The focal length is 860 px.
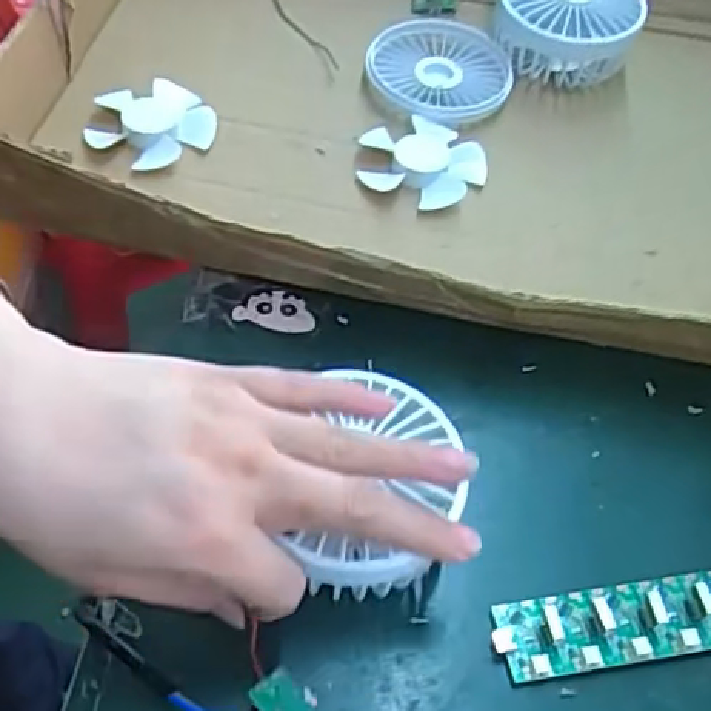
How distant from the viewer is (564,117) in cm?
54.6

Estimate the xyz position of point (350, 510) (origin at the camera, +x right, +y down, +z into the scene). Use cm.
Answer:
(-0.2, 5.1, 28.1)

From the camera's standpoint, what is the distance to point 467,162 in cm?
48.3

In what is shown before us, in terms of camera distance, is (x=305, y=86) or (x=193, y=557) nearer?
(x=193, y=557)

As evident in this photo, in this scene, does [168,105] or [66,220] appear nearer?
[66,220]

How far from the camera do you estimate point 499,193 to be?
1.625ft

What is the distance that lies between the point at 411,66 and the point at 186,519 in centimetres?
37.3

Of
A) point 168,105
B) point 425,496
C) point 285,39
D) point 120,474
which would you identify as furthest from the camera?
point 285,39

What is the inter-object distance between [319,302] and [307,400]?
0.133 meters

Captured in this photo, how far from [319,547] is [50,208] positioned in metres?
0.231

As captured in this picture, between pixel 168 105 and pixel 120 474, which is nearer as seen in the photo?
pixel 120 474

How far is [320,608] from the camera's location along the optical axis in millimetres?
332

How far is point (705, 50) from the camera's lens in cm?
56.9

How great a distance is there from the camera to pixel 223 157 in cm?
48.5

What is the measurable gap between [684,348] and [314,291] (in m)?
0.174

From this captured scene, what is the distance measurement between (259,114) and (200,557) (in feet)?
1.060

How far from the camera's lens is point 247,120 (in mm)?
508

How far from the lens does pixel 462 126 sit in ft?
1.699

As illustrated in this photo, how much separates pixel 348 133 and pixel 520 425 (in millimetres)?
211

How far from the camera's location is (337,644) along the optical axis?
32.5 cm

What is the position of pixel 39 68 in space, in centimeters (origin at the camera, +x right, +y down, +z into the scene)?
(-17.8, -16.1, 47.7)

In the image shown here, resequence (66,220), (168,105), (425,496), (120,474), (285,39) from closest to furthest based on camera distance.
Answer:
(120,474)
(425,496)
(66,220)
(168,105)
(285,39)

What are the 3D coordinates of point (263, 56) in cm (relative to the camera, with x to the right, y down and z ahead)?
(-5.7, -18.6, 53.6)
